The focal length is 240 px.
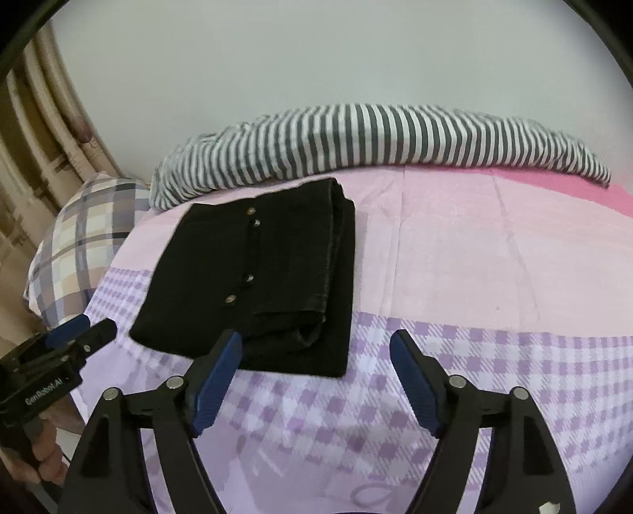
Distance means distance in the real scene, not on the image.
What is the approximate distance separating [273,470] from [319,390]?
0.081 m

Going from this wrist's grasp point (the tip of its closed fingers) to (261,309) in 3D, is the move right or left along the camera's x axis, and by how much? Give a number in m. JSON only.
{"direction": "left", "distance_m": 0.041}

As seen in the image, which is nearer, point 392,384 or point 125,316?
point 392,384

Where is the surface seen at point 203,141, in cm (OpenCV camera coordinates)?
(-20.9, -23.7, 38.0)

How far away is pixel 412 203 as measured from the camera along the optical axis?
0.282 m

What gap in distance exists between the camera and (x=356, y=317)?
0.211 meters

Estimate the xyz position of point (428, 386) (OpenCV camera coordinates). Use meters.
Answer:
(0.039, 0.040, 0.070)

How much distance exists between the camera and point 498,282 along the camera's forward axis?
18.6 centimetres

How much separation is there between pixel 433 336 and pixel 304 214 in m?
0.156

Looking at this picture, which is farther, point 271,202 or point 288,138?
point 288,138

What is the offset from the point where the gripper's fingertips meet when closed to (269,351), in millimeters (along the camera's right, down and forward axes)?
(-37, 29, 52)

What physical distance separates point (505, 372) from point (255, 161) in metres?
0.406

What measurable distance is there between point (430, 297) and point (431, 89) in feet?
1.300

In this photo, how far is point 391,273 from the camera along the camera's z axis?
22.9 centimetres

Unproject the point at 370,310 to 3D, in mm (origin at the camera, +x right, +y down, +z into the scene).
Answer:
(49, 38, 211)

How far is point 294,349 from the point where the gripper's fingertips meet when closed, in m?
0.053

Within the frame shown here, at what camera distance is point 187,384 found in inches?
2.76

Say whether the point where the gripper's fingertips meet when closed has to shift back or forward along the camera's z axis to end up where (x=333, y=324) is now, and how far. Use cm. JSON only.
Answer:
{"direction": "forward", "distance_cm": 6.0}

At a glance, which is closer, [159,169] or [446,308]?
[446,308]

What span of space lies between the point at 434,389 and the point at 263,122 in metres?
0.418

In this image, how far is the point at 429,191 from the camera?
287 mm

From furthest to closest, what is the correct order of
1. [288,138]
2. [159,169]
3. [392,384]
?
[159,169] → [288,138] → [392,384]

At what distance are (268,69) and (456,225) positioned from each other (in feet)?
1.505

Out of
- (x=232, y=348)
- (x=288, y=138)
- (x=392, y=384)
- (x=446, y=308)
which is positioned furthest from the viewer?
(x=288, y=138)

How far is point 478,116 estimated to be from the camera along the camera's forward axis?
0.277 m

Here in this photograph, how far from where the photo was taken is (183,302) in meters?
0.234

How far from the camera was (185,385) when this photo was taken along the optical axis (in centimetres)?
6.9
